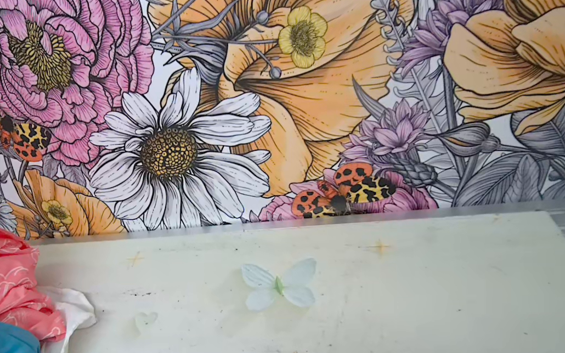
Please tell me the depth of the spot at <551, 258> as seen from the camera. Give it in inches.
Roughly 18.9 in
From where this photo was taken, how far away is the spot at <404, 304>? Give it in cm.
Roughly 44.5 cm
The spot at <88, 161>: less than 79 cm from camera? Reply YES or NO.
YES
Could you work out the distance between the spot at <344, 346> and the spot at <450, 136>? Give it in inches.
Roughly 11.9 in
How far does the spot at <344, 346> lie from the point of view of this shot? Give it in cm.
Roughly 40.6 cm
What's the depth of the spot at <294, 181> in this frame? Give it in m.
Roughly 0.594 m
